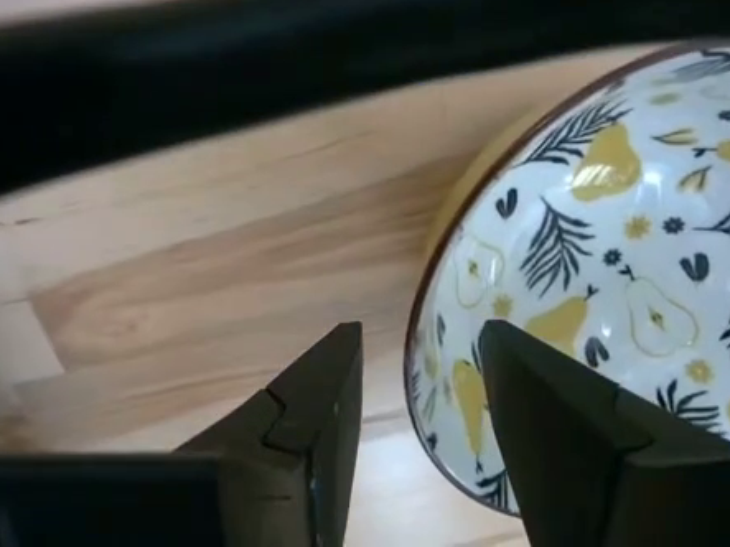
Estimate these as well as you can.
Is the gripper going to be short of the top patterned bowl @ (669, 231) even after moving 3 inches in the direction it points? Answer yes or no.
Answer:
no
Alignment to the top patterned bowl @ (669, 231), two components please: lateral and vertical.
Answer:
right: 3.0 inches, then up: 0.3 inches
